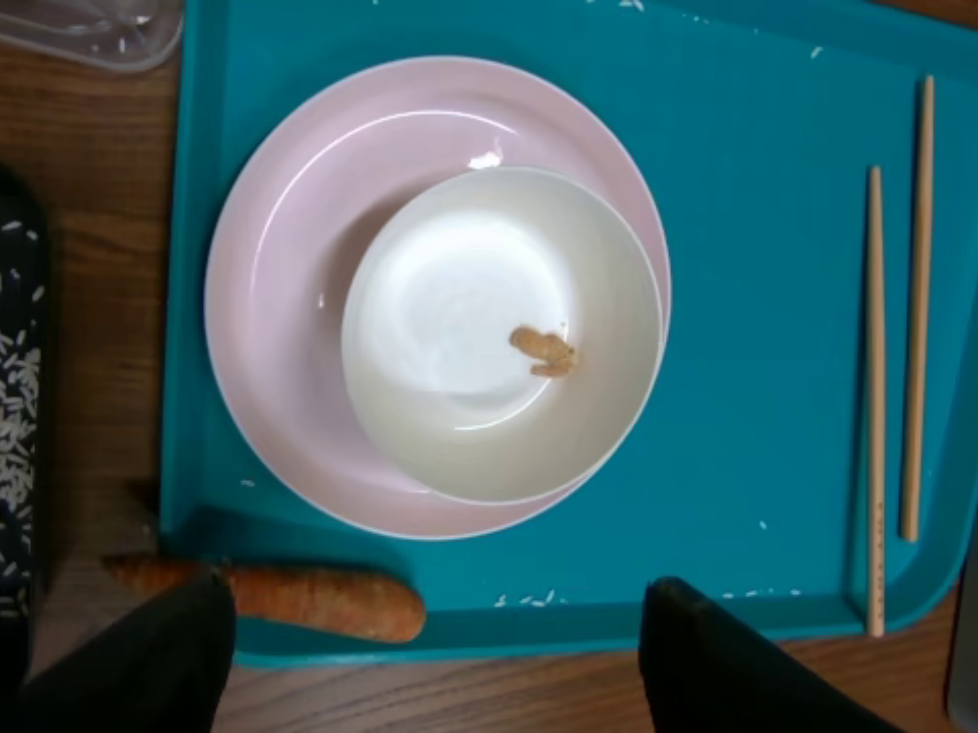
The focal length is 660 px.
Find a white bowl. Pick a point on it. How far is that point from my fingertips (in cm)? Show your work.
Where the fingertips would meet: at (433, 602), depth ~ 9.5 cm
White bowl: at (508, 253), depth ~ 27.1 cm
Forward = object depth - fingertip depth = 27.1 - 9.5 = 17.6 cm
Right of the fingertips ~ 2.9 cm
Down from the fingertips ~ -8.1 cm
Straight-line distance = sqrt(forward**2 + right**2 + down**2) = sqrt(17.6**2 + 2.9**2 + (-8.1)**2) = 19.6 cm
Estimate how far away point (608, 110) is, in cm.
28.3
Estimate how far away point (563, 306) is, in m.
0.279
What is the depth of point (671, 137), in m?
0.292
